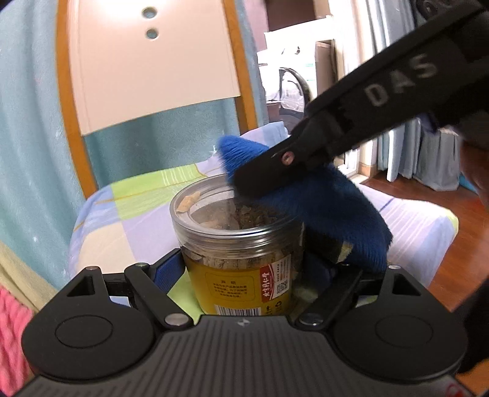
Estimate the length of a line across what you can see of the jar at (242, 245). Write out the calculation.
True span ~ 6.5 cm
Opposite edges: (180, 245), (302, 245)
Span in pixels = 302 - 180 = 122 px
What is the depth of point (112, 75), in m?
0.313
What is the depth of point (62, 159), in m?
0.358
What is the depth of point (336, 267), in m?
0.098
